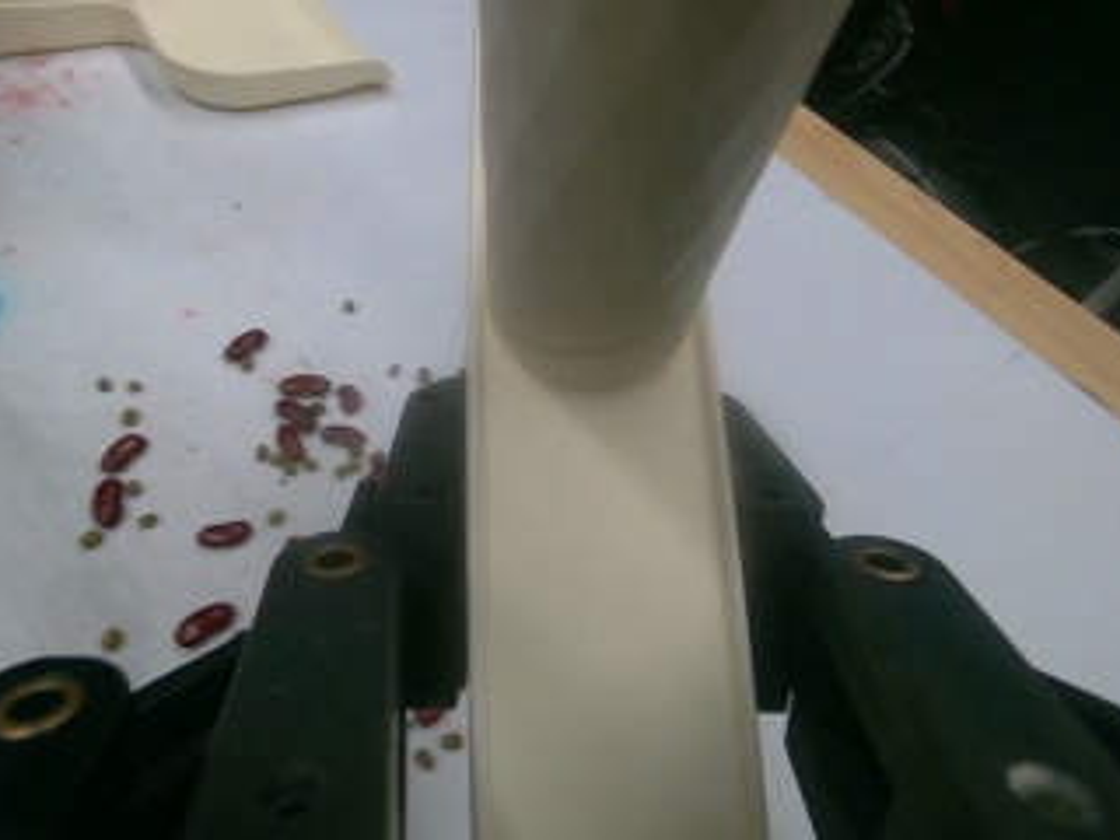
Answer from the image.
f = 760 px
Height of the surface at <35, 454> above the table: 0 centimetres
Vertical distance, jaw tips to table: 12 centimetres
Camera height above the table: 21 centimetres
